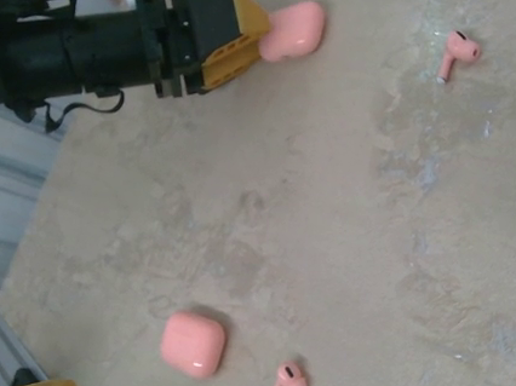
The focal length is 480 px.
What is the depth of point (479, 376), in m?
0.25
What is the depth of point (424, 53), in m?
0.32
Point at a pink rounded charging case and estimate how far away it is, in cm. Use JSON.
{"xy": [193, 338], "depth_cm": 35.8}
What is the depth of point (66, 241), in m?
0.56
